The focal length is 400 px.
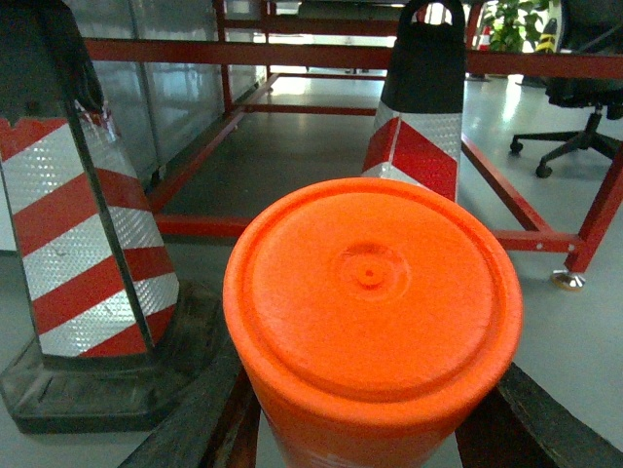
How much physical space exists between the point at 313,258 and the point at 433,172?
0.57 metres

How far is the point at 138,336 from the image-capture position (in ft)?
2.20

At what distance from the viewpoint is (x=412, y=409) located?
0.06 m

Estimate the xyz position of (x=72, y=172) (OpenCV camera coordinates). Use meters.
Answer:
(-0.342, -0.099, 0.547)

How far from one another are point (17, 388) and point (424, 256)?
837mm

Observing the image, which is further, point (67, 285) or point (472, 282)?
point (67, 285)

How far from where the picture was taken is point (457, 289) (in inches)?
2.50

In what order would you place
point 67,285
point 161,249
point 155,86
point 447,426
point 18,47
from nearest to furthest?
1. point 447,426
2. point 18,47
3. point 67,285
4. point 161,249
5. point 155,86

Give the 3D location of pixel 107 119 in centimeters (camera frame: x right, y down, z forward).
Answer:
(-31.8, -18.8, 59.4)

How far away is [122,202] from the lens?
619 millimetres

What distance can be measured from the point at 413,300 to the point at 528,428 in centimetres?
2.8

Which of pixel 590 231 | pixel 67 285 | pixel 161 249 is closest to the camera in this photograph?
pixel 67 285

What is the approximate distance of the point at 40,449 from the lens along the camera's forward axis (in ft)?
2.12

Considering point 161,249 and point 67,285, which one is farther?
point 161,249

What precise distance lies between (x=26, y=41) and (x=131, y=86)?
2.709 feet

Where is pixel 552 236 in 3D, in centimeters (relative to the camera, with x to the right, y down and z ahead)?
(60.8, -1.6, 100.1)

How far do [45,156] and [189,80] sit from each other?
130.8 cm

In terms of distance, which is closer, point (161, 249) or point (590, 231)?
point (161, 249)

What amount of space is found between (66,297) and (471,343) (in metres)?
0.71

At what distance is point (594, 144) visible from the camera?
175.7cm

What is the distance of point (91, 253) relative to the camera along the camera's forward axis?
0.60 metres

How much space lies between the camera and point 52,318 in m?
0.64

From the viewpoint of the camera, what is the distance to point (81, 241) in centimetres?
58.9
